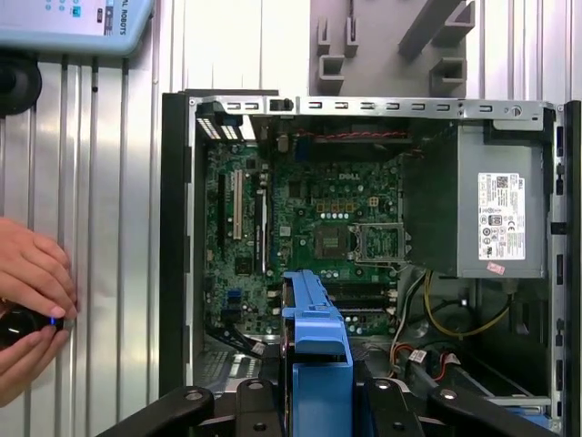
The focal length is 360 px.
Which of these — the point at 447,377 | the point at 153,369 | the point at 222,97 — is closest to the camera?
the point at 222,97

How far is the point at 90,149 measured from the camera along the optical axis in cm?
47.8

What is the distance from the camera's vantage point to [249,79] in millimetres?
480

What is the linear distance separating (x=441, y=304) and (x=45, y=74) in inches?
23.83

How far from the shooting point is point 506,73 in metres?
0.486

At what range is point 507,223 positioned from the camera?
0.321 metres

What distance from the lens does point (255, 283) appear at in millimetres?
456

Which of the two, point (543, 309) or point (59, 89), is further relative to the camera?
point (59, 89)

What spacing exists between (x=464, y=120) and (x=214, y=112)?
0.716ft

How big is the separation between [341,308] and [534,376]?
20.4 cm

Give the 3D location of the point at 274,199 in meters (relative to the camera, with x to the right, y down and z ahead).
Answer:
(-0.019, -0.029, 0.458)

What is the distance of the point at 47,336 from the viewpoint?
16.88 inches

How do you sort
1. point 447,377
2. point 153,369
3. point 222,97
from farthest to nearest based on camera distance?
point 153,369
point 447,377
point 222,97

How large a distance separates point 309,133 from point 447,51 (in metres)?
0.287

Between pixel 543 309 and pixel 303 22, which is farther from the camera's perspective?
pixel 303 22

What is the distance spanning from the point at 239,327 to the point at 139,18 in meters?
0.401

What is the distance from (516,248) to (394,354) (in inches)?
7.68

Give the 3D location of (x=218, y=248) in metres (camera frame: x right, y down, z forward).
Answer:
(-0.088, 0.033, 0.455)

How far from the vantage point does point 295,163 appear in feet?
1.511

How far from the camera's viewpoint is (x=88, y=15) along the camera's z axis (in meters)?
0.446

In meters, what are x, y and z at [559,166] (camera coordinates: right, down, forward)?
(0.237, -0.049, 0.312)

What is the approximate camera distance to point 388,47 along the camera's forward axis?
47.6cm

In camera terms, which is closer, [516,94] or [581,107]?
[581,107]
